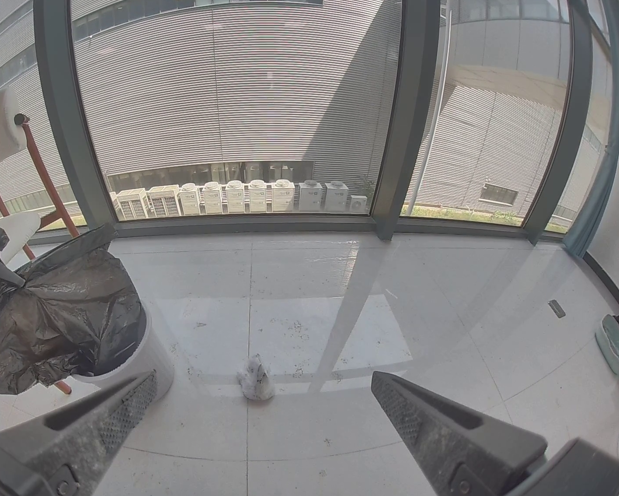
**Question:** Give me the direct distance from the spot at pixel (166, 80) to the spot at pixel (385, 461). Give it in cm. No need to be exact. Leave out the unit.
**Answer:** 146

**Question:** Give me the direct distance from the spot at pixel (162, 438) to the spot at pixel (130, 224). Give it in cm. No need to be exact. Leave out the unit.
**Answer:** 104

**Question:** Give me the direct distance from the spot at pixel (303, 315) to the spot at pixel (318, 231). Give it in cm. No need to be exact. Leave out the unit.
**Answer:** 52

